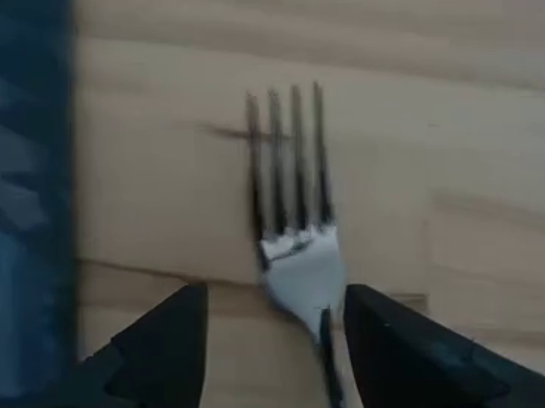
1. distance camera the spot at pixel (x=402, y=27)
5.3 in.
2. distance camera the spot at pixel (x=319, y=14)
5.2 in.
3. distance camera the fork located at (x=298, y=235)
4.7 in.
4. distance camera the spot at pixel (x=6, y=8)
4.3 in.
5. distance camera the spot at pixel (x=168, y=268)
4.5 in.
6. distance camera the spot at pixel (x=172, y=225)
4.5 in.
